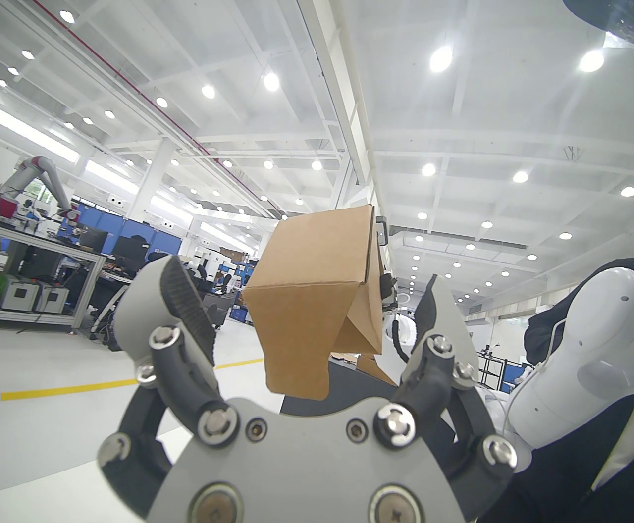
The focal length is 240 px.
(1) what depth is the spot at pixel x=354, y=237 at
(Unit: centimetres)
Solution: 16.3
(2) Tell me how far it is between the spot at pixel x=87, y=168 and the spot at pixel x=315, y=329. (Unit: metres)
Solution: 8.342
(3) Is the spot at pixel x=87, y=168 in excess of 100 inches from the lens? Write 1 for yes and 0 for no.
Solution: 1
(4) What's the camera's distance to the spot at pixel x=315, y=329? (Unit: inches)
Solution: 5.5
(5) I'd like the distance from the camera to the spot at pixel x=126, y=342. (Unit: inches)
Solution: 3.0
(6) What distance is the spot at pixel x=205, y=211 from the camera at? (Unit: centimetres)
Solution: 626.8
